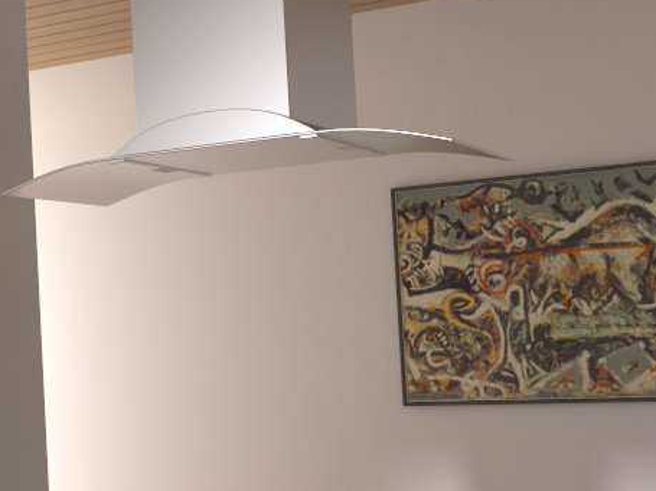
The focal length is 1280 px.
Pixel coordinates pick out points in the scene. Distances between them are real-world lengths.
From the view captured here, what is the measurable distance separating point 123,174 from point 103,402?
11.0ft

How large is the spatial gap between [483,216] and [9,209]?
8.56 feet

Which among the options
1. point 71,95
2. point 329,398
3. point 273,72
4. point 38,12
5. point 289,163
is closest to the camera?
point 273,72

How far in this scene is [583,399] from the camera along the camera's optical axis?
175 inches

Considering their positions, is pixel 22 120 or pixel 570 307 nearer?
pixel 22 120

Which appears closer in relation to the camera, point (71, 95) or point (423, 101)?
point (423, 101)

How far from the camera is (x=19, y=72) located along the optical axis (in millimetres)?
2321

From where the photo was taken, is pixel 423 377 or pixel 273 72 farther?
pixel 423 377

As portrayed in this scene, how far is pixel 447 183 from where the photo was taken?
4663 mm

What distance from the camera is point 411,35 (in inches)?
187

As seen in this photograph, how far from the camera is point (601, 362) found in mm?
4435

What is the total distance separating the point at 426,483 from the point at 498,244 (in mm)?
906

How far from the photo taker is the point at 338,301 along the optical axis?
15.9ft

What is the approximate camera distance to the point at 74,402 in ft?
17.4

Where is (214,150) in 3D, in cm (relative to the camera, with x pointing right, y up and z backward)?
(-16, 14, -183)

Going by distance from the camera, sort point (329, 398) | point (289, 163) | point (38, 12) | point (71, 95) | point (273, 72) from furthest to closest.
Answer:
1. point (71, 95)
2. point (329, 398)
3. point (38, 12)
4. point (289, 163)
5. point (273, 72)

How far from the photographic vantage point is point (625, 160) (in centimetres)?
444

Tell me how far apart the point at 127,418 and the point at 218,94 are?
3.56 meters

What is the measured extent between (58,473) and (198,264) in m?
1.11

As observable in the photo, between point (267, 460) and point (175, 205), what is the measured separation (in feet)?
3.56

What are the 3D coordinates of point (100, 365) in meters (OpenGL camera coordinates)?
(-0.95, -0.50, -5.25)

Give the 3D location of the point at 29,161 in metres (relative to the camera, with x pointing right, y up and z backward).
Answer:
(-0.55, 0.16, -2.33)

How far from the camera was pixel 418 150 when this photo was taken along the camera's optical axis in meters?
1.96
